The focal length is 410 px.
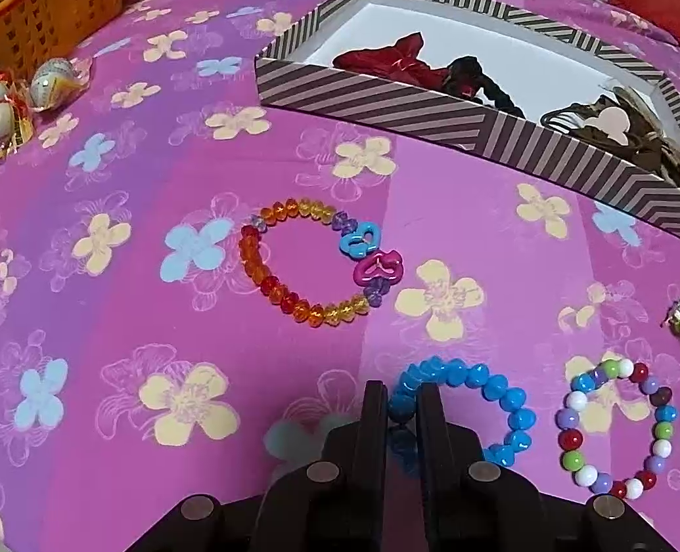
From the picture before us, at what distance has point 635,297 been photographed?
0.177 metres

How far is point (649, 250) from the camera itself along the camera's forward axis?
195 millimetres

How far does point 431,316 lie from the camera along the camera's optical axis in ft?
0.566

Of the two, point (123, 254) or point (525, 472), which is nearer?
point (525, 472)

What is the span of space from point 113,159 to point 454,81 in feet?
0.727

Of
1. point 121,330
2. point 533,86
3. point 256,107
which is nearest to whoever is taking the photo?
point 121,330

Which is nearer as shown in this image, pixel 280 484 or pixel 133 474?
pixel 280 484

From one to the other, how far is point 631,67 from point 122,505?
1.691 feet

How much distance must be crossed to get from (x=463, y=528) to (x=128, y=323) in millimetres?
165

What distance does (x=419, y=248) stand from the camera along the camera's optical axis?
0.192 metres

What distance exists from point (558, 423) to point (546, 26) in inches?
14.59

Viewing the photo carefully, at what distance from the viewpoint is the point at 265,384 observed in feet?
0.512

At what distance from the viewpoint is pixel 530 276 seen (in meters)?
0.183

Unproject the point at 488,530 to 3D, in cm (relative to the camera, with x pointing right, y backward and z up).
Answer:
(2.6, -6.1, -4.8)

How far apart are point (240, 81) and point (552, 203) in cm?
23.5

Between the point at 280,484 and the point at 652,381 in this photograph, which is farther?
the point at 652,381

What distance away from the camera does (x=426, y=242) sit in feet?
0.636

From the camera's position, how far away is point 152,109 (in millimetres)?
261

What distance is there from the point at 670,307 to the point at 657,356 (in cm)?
3.8

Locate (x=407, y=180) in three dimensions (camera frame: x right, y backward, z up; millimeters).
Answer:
(36, -216, 53)

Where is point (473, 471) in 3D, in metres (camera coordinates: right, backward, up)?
(0.027, -0.073, -0.040)

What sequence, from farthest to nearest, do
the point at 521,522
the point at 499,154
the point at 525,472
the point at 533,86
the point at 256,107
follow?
the point at 533,86 > the point at 256,107 > the point at 499,154 > the point at 525,472 > the point at 521,522

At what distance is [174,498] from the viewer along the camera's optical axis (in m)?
0.130
